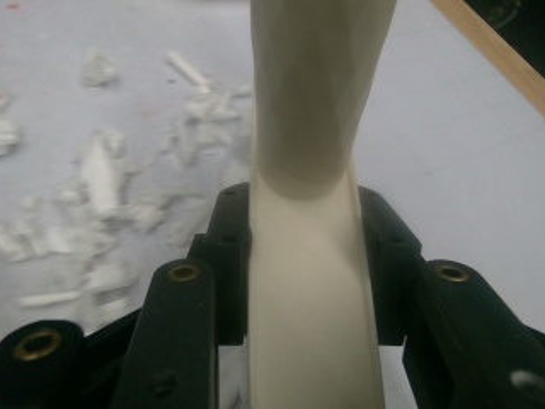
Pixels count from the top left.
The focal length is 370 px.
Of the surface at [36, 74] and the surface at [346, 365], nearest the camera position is the surface at [346, 365].
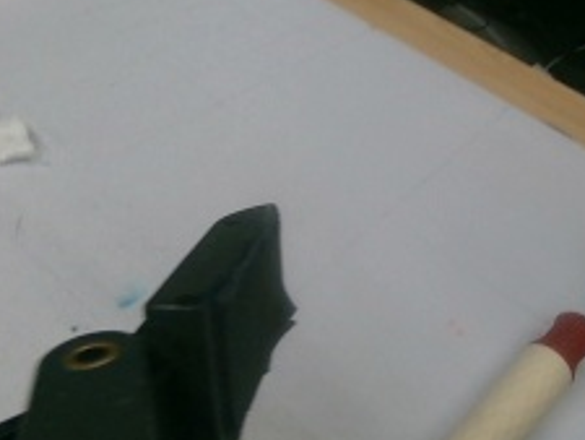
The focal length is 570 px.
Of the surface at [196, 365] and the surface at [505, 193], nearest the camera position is the surface at [196, 365].
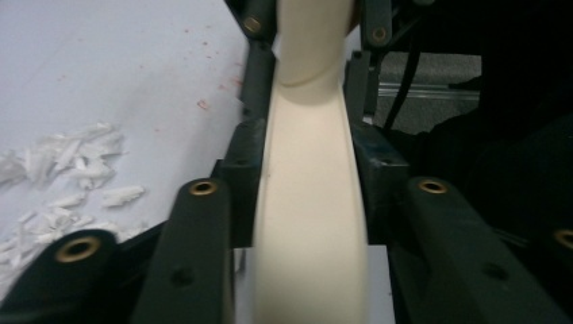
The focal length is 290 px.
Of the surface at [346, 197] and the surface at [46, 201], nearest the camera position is the surface at [346, 197].
